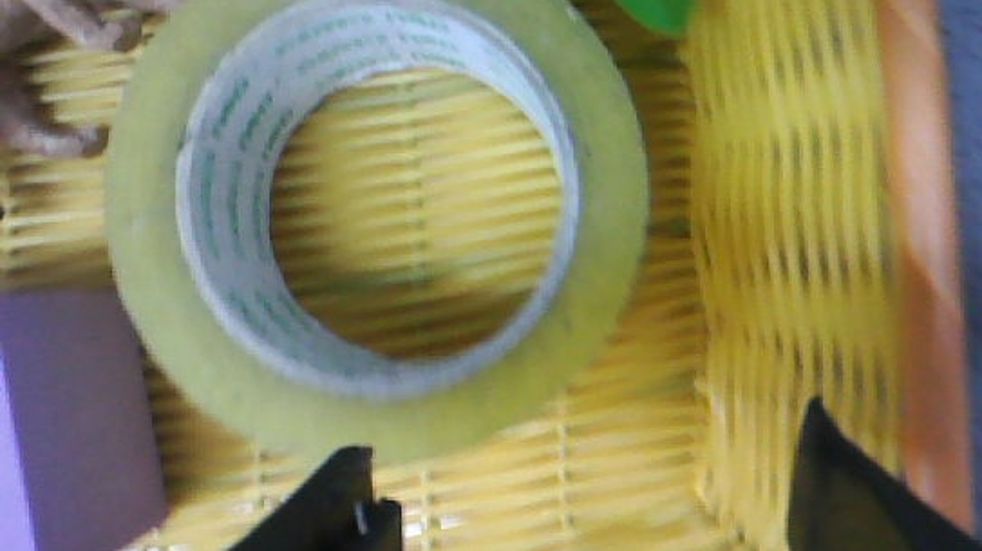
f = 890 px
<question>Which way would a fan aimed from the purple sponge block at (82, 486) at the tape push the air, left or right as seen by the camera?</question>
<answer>right</answer>
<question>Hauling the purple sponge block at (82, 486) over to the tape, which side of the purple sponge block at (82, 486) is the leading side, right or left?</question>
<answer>right</answer>
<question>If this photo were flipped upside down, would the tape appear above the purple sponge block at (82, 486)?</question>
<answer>no</answer>
